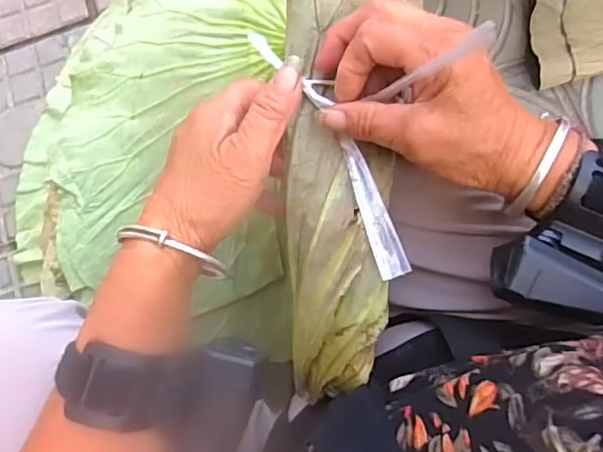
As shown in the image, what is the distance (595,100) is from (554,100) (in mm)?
54

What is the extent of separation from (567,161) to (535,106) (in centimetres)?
52.1

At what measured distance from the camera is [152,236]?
0.285m

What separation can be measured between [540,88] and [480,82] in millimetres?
530

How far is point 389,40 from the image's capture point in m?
0.267

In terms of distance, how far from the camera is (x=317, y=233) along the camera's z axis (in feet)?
1.050

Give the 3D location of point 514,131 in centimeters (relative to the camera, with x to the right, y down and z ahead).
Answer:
(10.9, -4.9, 27.4)

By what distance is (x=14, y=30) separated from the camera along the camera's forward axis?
2.771 ft

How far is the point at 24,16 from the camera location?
84.5 centimetres

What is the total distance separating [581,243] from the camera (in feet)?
0.937

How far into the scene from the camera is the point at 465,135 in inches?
10.64

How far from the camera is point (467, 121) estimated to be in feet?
0.878

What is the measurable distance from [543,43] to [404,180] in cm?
48.9

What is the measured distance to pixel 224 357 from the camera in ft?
0.929

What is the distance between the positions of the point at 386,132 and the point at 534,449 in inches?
6.08

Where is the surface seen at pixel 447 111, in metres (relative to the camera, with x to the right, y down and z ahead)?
(0.073, -0.057, 0.266)

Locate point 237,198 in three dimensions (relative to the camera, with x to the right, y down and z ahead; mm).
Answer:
(-33, -16, 290)

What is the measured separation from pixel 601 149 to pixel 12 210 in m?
0.769
